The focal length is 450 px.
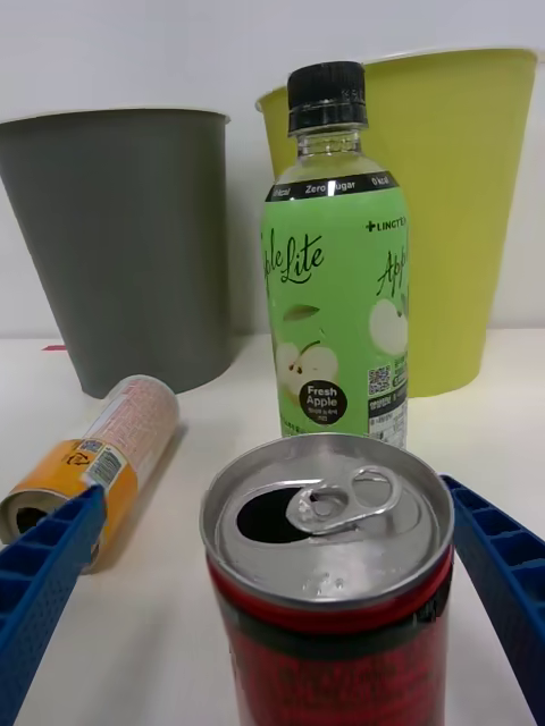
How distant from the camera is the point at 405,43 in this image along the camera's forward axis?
0.39m

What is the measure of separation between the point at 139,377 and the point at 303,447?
22.0 centimetres

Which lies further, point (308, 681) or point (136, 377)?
point (136, 377)

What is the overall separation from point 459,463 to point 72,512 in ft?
0.73

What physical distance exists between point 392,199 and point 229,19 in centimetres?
36.9

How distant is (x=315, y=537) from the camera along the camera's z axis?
88mm

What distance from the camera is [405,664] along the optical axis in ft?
0.26

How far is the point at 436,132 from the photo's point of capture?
0.27 m

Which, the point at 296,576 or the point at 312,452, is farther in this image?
the point at 312,452

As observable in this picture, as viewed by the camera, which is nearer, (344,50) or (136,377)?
(136,377)

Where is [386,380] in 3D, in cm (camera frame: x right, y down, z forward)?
(4.9, 0.7, 19.0)

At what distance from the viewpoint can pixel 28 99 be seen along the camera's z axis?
1.579ft

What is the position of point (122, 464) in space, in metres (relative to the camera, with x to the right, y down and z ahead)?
(-0.080, 0.054, 0.238)

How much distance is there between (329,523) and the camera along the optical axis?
0.09 meters

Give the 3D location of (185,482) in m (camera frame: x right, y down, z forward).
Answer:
(-0.054, 0.075, 0.282)

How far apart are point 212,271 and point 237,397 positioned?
0.11 meters

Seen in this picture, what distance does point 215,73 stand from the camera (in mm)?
435

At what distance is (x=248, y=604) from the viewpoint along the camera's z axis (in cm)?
7.8

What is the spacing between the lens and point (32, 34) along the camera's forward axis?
45.5cm

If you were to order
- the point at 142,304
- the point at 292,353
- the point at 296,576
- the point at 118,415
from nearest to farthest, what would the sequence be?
the point at 296,576 → the point at 292,353 → the point at 118,415 → the point at 142,304

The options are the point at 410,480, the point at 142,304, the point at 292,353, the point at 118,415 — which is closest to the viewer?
the point at 410,480

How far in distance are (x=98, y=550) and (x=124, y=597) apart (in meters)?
0.03

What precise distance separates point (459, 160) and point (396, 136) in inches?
1.73
